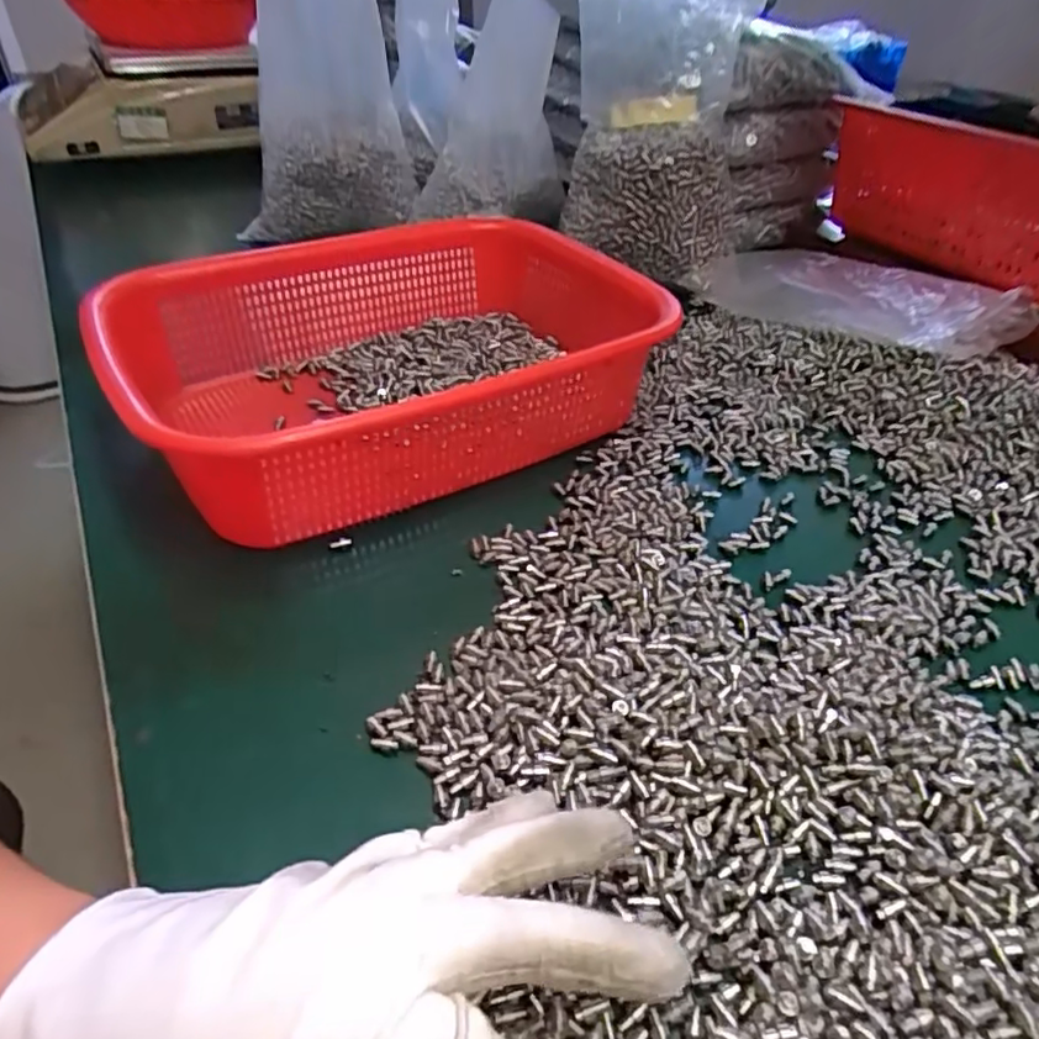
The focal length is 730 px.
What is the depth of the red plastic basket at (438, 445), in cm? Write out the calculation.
Edge pixels: (109, 405), (681, 310)
Physical span ≈ 32.9 cm
Span in pixels = √((681 − 109)² + (405 − 310)²) = 580 px
Depth = focal length × physical span ÷ span in pixels = 730 × 32.9 ÷ 580 = 41.4 cm
